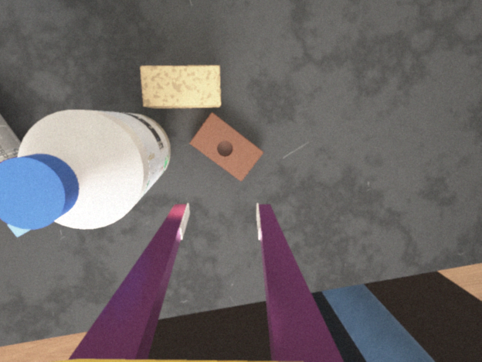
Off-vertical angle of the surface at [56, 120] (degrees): 33
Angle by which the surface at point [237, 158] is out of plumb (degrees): 90
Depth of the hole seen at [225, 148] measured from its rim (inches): 0.3
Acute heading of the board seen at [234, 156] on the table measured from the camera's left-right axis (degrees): 38
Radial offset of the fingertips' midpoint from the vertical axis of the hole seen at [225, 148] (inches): 0.9
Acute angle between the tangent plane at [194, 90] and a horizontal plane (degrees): 0
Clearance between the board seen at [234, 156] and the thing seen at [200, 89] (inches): 0.2
